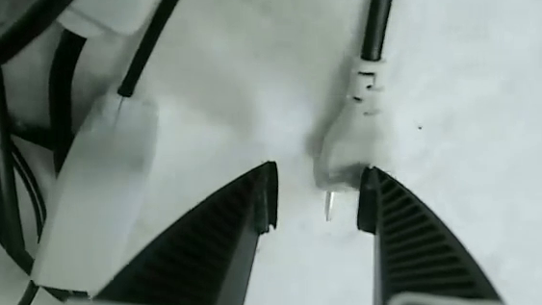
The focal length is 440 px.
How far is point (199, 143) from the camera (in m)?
0.132
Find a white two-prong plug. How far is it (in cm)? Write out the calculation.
Location: (350, 145)
Endpoints: (329, 129), (379, 149)
Apparent size = sqrt((379 - 329)^2 + (149 - 129)^2) = 54 px
Actual size: about 1.6 cm
Depth = focal length * actual size / apparent size = 440 * 1.6 / 54 = 13.0 cm
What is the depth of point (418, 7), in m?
0.104
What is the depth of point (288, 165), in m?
0.135
